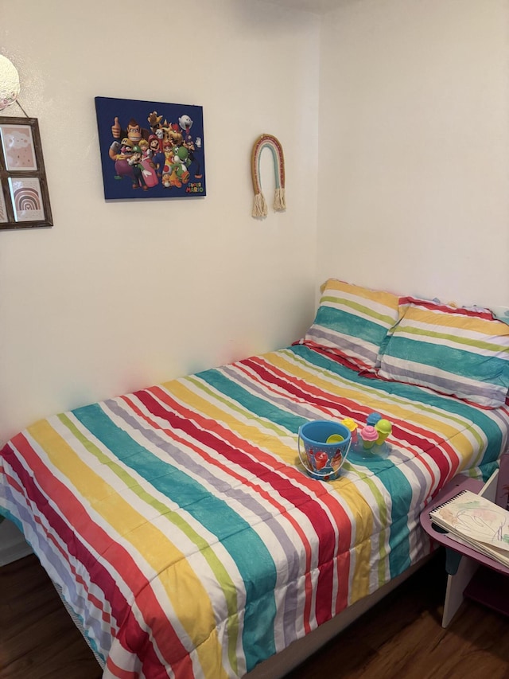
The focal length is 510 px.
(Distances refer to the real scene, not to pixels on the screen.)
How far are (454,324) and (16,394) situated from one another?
1.93 meters

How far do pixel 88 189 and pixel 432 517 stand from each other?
1.85 m

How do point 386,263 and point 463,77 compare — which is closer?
point 463,77

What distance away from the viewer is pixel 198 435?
2.03m

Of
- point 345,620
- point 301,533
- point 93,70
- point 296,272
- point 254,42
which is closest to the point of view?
point 301,533

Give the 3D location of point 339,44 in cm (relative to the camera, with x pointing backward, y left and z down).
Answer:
(-273, -45, -157)

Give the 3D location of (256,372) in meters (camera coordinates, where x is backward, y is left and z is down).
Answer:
(-2.66, -0.01, 0.17)

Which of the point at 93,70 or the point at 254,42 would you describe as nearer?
the point at 93,70

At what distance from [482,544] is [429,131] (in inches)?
71.9

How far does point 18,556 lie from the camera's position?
2.24 m

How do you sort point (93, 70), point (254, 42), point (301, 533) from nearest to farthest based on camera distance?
1. point (301, 533)
2. point (93, 70)
3. point (254, 42)

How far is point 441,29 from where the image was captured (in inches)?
90.3

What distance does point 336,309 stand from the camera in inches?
110

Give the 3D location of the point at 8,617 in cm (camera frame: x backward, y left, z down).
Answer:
(-194, 93, 105)

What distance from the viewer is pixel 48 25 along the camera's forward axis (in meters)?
1.95

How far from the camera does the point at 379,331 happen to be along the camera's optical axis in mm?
2584

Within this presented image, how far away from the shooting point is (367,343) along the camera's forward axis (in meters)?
2.60

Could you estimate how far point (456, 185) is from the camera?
93.8 inches

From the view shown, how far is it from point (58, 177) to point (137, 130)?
1.32 feet

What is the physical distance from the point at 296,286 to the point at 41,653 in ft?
7.06

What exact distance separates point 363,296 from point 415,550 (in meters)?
1.34

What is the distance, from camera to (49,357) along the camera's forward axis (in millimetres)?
2205

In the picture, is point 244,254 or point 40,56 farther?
point 244,254
